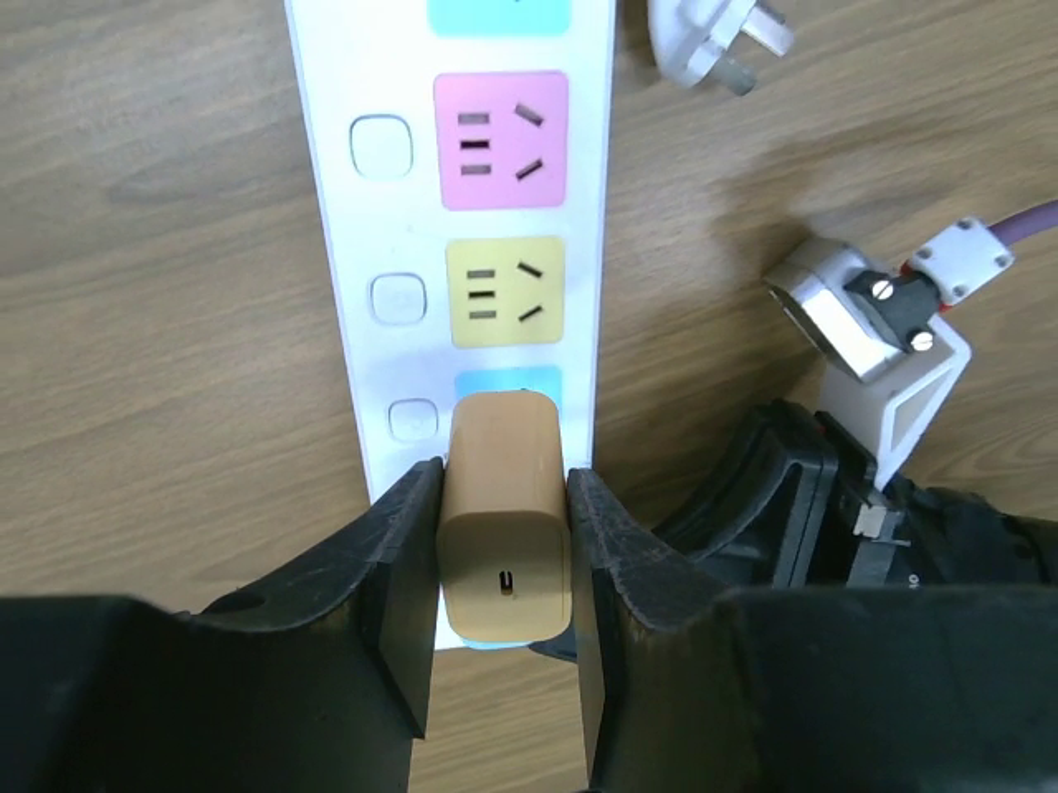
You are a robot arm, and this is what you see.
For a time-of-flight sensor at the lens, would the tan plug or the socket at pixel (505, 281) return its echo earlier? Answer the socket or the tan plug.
The tan plug.
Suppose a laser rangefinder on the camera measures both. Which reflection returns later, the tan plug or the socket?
The socket.
